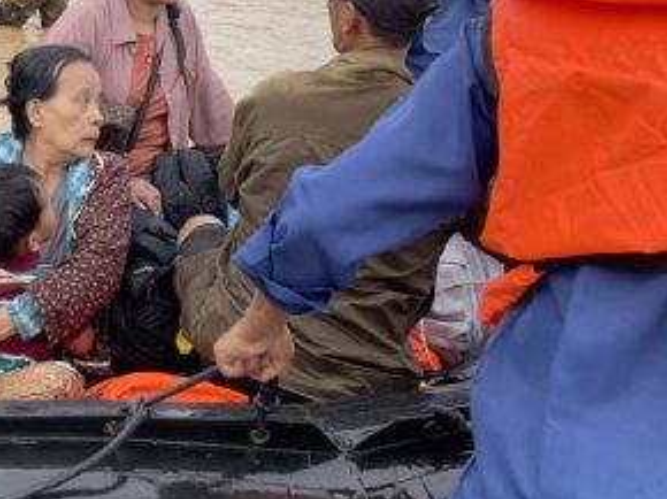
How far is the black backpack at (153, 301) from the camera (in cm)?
250.4
